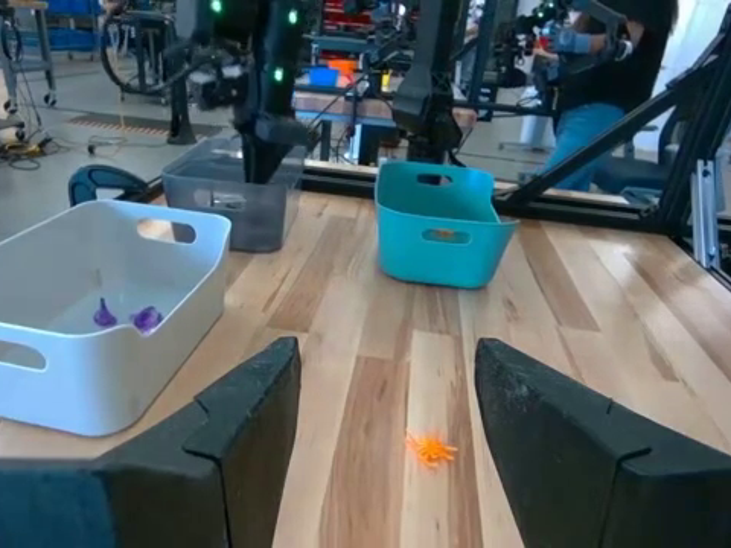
<question>From where this photo was taken, how far away is the orange trinket at 431,448? Give it in inches.</question>
<answer>The depth is 12.6 inches.</answer>
<question>From where this photo was taken, how far away is point 389,273? Give it in inches.</question>
<answer>The depth is 20.7 inches.</answer>
<question>From where this photo was taken, how far away is point 489,216? Give it in inches.</question>
<answer>The depth is 24.0 inches.</answer>
